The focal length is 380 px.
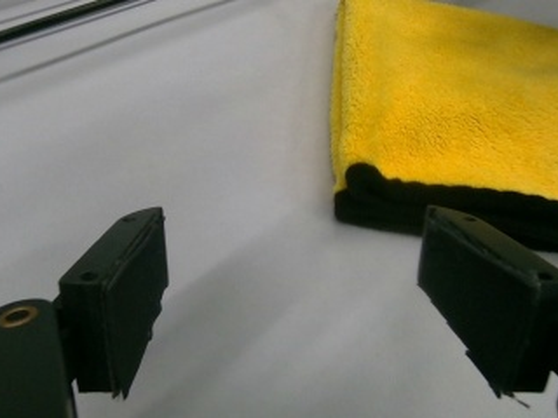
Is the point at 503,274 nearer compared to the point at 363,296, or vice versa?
the point at 503,274

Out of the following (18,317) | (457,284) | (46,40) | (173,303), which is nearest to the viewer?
(18,317)

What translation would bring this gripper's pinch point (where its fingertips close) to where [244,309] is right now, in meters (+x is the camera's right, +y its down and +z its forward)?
(-0.014, 0.028, 0.020)

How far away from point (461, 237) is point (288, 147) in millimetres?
100

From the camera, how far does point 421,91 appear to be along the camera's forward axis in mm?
192

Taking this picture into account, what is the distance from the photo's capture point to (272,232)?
151 millimetres

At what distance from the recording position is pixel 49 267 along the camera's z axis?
128 mm

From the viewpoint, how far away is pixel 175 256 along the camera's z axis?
13.9cm

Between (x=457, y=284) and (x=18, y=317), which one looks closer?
(x=18, y=317)

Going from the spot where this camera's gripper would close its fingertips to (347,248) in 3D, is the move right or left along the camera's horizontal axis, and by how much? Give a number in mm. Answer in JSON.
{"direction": "right", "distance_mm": 25}

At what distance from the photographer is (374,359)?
0.438 ft

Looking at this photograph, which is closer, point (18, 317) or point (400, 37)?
point (18, 317)

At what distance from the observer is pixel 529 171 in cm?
18.1

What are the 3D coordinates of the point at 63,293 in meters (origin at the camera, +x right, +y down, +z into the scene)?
(-0.036, 0.014, 0.061)

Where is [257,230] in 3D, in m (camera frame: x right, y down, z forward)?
(-0.009, 0.009, 0.150)

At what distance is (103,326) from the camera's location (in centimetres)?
6.1

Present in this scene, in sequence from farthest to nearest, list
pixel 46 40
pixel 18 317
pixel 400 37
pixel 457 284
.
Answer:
pixel 400 37 > pixel 46 40 > pixel 457 284 > pixel 18 317

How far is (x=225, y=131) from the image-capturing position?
6.74 inches

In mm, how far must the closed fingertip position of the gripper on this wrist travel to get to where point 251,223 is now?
39

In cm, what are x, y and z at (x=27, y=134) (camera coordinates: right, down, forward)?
(-10.7, -3.1, 15.2)

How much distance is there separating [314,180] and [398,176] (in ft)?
0.117

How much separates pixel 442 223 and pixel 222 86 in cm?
13.0

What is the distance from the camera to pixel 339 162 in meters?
0.164

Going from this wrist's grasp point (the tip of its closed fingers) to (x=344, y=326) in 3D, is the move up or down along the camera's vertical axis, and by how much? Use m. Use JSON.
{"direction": "down", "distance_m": 0.035}

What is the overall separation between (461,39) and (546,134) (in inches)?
2.80

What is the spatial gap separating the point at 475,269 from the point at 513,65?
0.189 metres

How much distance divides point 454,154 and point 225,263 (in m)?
0.116
